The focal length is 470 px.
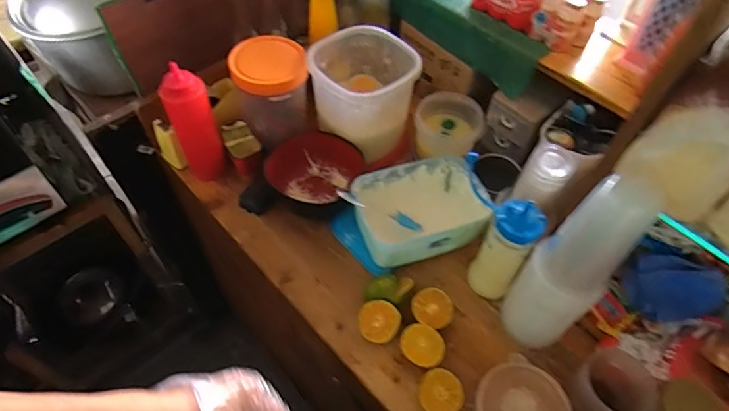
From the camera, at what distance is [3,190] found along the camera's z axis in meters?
0.86

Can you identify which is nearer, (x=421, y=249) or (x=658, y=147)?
(x=658, y=147)

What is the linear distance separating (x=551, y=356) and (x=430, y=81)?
554 mm

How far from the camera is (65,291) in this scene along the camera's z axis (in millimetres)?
1430

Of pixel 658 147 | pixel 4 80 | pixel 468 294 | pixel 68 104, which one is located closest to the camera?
pixel 658 147

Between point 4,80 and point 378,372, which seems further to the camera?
point 4,80

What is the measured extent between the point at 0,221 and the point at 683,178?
3.486ft

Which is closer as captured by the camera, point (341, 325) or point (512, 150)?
point (341, 325)

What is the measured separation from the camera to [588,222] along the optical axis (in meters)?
0.50

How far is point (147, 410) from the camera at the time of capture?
1.317ft

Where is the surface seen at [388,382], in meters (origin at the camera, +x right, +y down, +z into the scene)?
(0.032, 0.239, 0.630)

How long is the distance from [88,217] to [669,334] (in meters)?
1.06

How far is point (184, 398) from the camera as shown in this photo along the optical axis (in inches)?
16.34

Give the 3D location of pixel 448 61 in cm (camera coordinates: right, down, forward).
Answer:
(16.1, -27.6, 89.6)

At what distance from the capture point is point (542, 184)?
0.64m

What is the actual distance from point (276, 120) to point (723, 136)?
678 mm

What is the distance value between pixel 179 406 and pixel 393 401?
300 mm

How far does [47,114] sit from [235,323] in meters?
0.72

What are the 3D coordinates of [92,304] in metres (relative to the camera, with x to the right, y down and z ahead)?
(-0.854, 0.311, 1.463)

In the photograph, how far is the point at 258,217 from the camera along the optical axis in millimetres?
802

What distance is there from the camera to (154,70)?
82.7 cm

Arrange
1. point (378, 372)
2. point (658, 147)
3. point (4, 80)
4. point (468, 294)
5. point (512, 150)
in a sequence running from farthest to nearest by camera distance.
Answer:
point (4, 80)
point (512, 150)
point (468, 294)
point (378, 372)
point (658, 147)

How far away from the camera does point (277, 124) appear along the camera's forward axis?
88.2cm
